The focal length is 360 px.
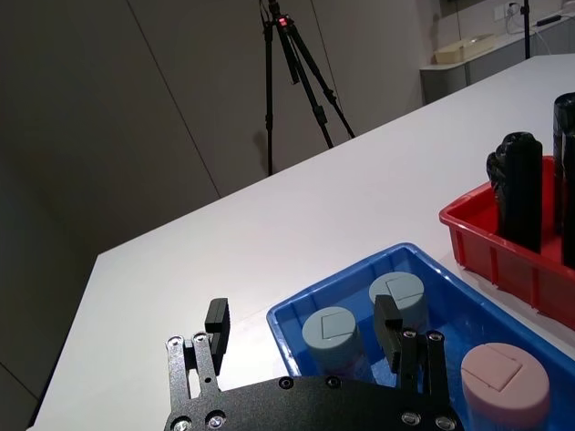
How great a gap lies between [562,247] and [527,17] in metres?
2.392

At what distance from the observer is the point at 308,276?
0.536 meters

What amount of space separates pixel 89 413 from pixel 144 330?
13.8 centimetres

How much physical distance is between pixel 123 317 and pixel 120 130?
2129 millimetres

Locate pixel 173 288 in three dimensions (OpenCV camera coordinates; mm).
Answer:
(-209, 134, 654)

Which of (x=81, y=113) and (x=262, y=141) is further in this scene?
(x=262, y=141)

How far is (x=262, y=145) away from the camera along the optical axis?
2963 millimetres

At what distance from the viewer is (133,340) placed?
56.3 cm

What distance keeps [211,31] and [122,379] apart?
101.25 inches

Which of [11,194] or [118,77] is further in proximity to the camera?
[118,77]

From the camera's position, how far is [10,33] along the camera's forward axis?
6.867ft

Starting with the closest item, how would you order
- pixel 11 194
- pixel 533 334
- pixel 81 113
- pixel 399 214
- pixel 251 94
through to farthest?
pixel 533 334, pixel 399 214, pixel 11 194, pixel 81 113, pixel 251 94

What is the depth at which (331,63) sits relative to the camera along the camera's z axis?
2.746 meters

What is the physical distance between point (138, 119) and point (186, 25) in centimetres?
73.1

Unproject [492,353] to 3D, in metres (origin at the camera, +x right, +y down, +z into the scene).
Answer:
(0.144, 0.097, 0.249)

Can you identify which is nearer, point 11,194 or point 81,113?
point 11,194

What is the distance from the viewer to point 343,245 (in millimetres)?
573

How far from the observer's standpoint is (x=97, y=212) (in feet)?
8.346

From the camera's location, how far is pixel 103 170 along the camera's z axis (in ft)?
8.024

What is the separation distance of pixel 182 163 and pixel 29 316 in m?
1.506

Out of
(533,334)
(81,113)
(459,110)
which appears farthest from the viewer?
(81,113)

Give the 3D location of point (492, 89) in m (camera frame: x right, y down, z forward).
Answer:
(0.563, -0.345, 0.977)

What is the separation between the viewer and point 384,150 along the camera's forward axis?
2.800ft
